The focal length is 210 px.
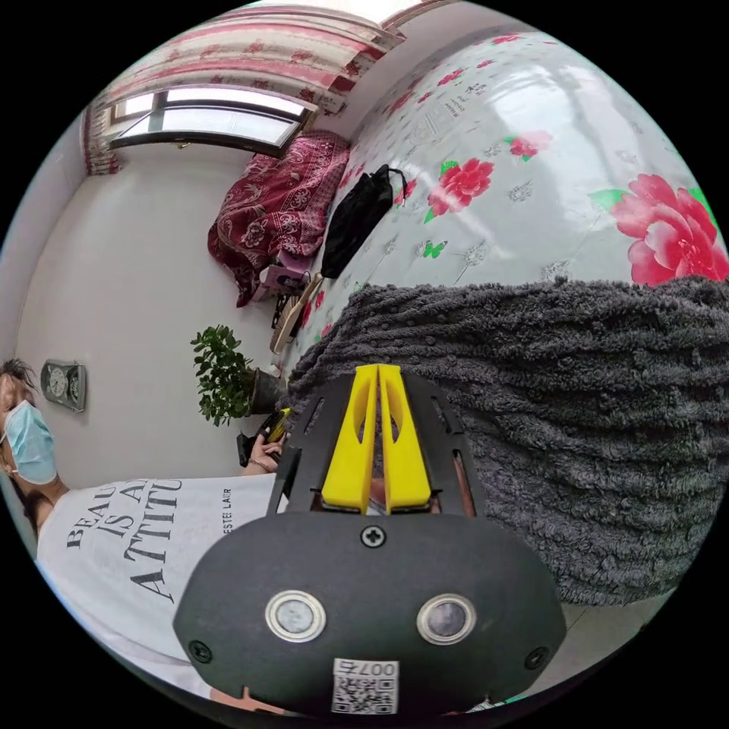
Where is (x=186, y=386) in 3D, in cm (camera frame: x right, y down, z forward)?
(-108.1, 8.3, 100.9)

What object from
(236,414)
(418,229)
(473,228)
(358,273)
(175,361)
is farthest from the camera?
(175,361)

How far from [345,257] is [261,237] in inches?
26.96

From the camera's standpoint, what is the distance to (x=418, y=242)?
0.359 meters

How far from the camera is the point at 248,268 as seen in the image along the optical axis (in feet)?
3.912

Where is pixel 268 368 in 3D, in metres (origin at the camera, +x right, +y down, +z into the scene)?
(-0.653, -0.030, 1.336)

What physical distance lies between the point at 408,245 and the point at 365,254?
7.49 inches

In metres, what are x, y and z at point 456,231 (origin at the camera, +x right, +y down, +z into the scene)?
(0.148, -0.230, 0.282)

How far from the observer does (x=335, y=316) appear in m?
0.643

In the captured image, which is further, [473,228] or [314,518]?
[473,228]

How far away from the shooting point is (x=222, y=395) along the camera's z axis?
31.33 inches

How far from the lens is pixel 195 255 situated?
3.437ft

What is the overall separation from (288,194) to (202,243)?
30.12 inches

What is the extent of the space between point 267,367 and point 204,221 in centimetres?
123.3

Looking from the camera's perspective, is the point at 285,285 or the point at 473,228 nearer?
the point at 473,228

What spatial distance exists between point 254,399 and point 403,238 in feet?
2.709

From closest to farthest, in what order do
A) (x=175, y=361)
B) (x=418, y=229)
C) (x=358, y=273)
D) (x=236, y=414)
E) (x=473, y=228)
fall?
1. (x=473, y=228)
2. (x=418, y=229)
3. (x=358, y=273)
4. (x=236, y=414)
5. (x=175, y=361)

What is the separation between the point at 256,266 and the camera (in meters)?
1.090

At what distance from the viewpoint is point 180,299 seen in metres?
1.003

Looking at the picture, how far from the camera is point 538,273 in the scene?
0.576 feet

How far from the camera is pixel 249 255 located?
1024mm

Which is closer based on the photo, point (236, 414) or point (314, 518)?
point (314, 518)

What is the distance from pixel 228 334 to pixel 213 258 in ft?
2.800
